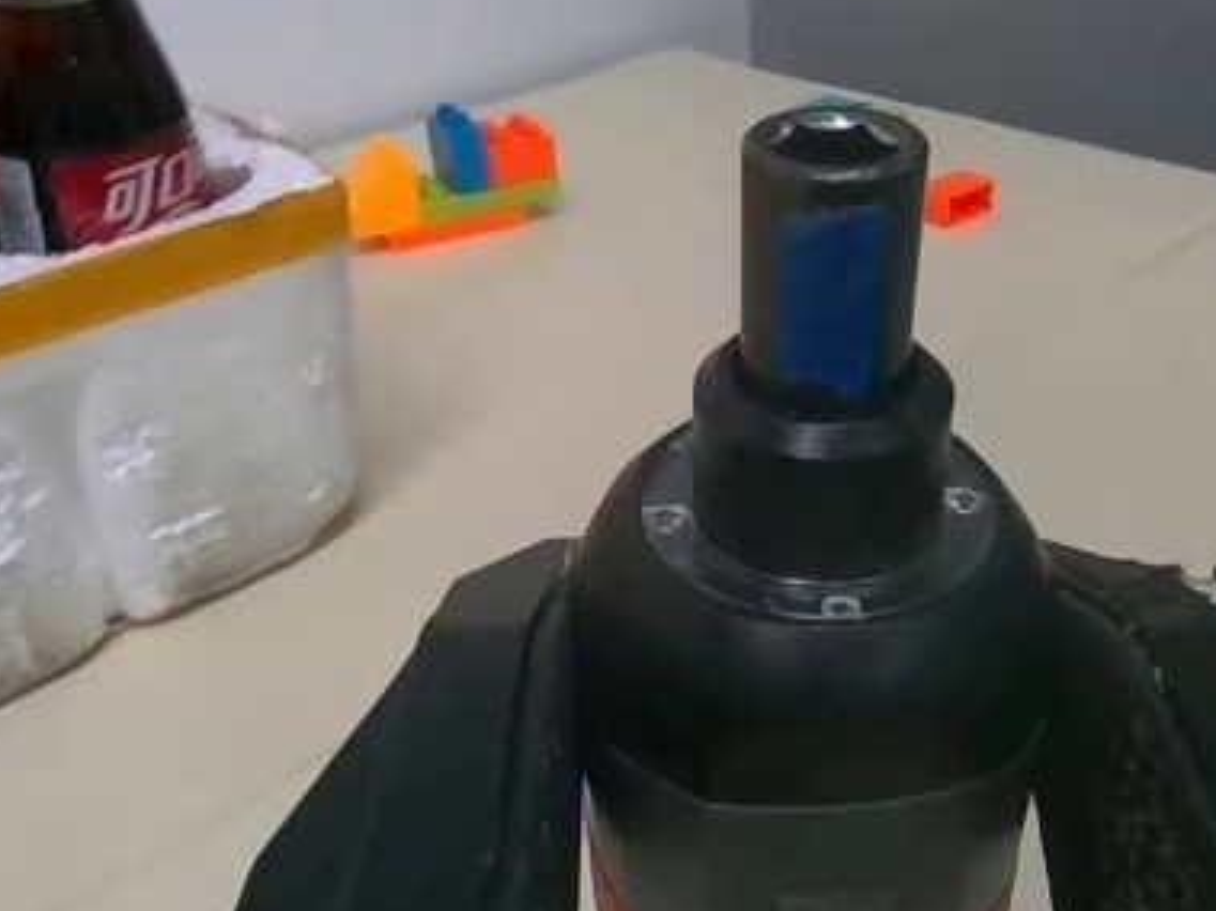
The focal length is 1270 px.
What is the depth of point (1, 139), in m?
0.280
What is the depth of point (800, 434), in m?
0.075
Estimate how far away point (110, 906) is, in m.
0.248
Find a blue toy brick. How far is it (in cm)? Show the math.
Pixel: (460, 158)
Opposite edges: (458, 107), (458, 190)
Apparent size = 190 - 107 = 83 px
Physical size ≈ 3.5 cm
Depth = focal length × physical size / apparent size = 1270 × 3.5 / 83 = 53.6 cm
